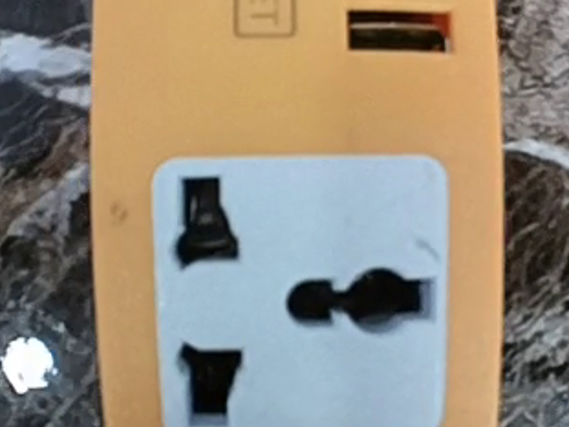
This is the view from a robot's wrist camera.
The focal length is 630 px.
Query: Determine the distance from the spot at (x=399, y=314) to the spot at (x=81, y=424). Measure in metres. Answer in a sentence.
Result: The actual distance between the spot at (x=399, y=314) and the spot at (x=81, y=424) is close to 0.061 metres.
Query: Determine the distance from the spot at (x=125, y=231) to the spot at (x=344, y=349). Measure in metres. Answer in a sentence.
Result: The actual distance between the spot at (x=125, y=231) and the spot at (x=344, y=349) is close to 0.029 metres.
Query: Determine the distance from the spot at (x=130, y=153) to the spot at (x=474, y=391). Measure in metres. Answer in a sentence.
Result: The actual distance between the spot at (x=130, y=153) and the spot at (x=474, y=391) is close to 0.050 metres.
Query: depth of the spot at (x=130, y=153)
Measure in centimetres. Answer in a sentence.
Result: The spot at (x=130, y=153) appears at a camera distance of 7.1 centimetres.
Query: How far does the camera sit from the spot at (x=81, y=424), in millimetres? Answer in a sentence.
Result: In this image, the depth of the spot at (x=81, y=424) is roughly 101 millimetres.
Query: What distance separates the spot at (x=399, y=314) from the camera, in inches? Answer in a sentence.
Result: In camera coordinates, the spot at (x=399, y=314) has a depth of 2.9 inches.
